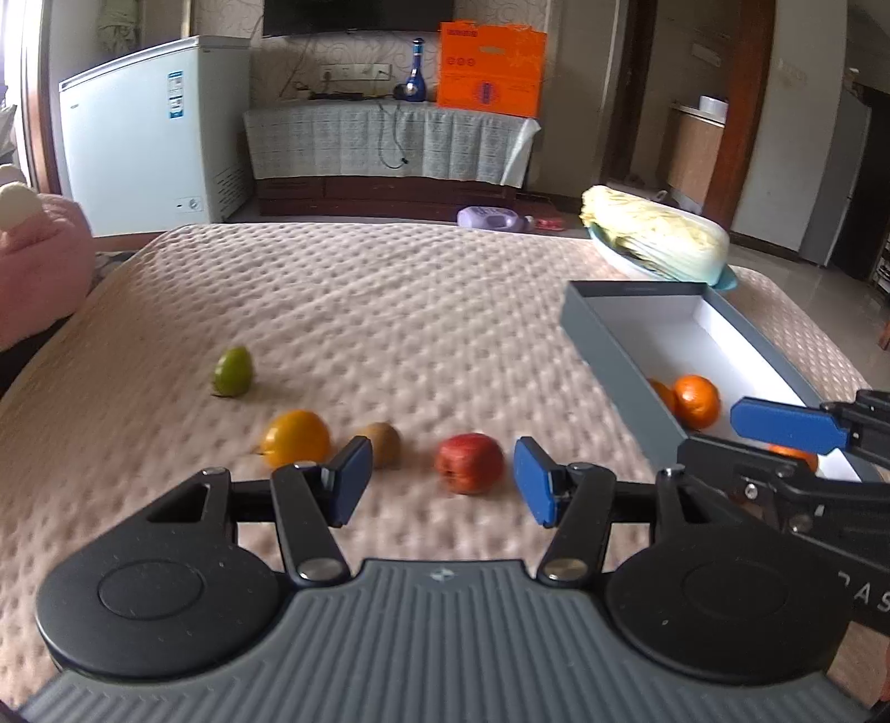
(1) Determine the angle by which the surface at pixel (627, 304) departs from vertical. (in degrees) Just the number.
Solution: 18
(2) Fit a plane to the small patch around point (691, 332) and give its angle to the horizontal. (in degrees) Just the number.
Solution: 2
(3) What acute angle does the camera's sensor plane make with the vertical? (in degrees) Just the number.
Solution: 39
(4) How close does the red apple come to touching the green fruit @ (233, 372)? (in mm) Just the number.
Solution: 135
